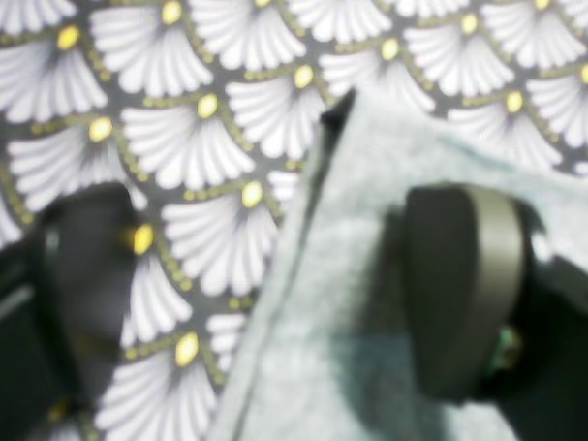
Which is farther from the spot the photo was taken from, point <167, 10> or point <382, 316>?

Point <167, 10>.

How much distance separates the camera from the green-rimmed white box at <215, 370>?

Can't see any green-rimmed white box.

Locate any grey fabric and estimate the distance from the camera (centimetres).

<359, 437>, 11.1 cm

